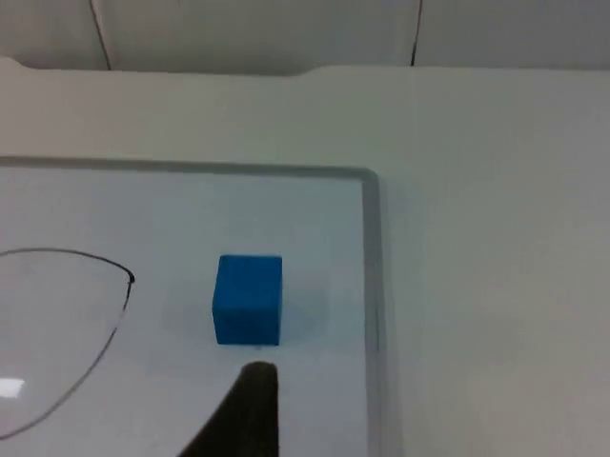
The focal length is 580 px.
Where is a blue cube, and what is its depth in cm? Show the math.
Location: (249, 298)
Opposite edges: (247, 255), (247, 345)
Apparent span = 345 − 255 = 90 px
True span ≈ 7.0 cm
Distance from the camera = focal length × true span ÷ apparent span = 580 × 7.0 ÷ 90 = 45.1 cm
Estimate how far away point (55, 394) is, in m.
0.431
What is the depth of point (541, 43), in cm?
70.7
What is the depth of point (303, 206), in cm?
56.3
